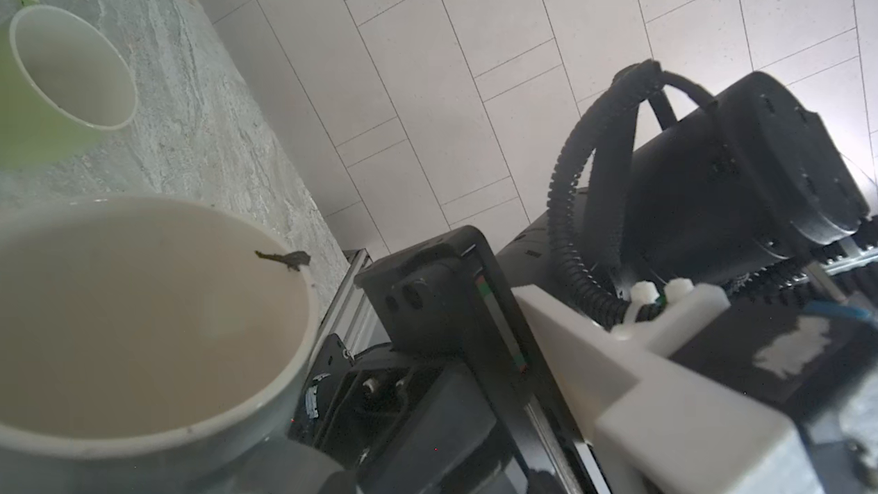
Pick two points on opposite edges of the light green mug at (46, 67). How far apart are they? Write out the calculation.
Actual size ≈ 10.5 cm
Endpoints: (25, 165), (59, 8)
Size in the image = √((59 − 25)² + (165 − 8)²) = 161 px
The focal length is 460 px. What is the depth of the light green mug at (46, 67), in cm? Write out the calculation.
Depth = focal length × actual size / size in the image = 460 × 10.5 / 161 = 30.0 cm
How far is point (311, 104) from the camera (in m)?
0.761
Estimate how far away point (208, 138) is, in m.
0.569
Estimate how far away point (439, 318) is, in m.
0.134
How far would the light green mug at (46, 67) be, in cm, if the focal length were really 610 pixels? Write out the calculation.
Depth = focal length × actual size / size in the image = 610 × 10.5 / 161 = 39.8 cm
